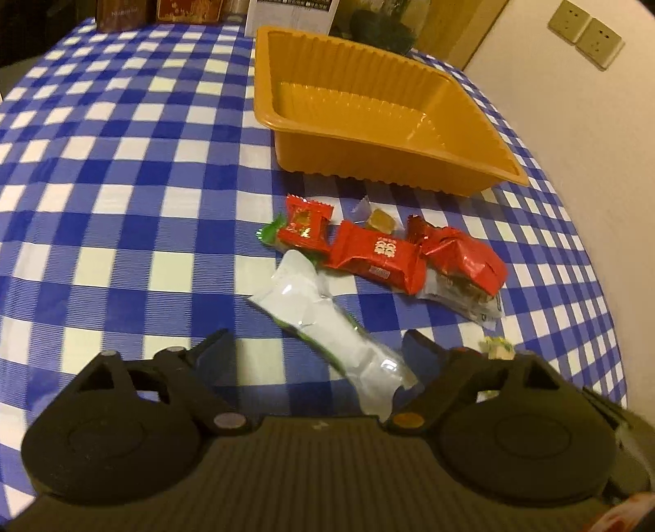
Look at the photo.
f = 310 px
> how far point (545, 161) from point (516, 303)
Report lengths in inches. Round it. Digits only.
15
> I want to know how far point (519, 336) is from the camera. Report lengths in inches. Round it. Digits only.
9
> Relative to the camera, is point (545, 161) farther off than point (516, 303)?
yes
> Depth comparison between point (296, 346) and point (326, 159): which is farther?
point (326, 159)
